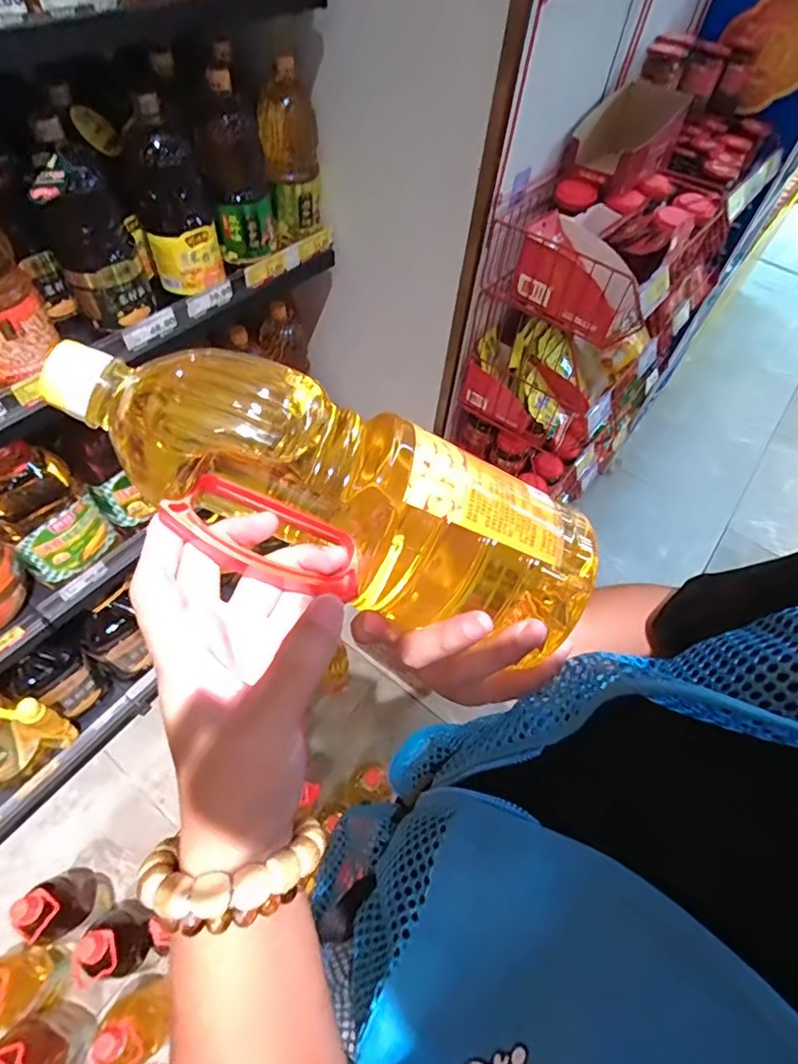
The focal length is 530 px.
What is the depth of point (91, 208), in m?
0.681
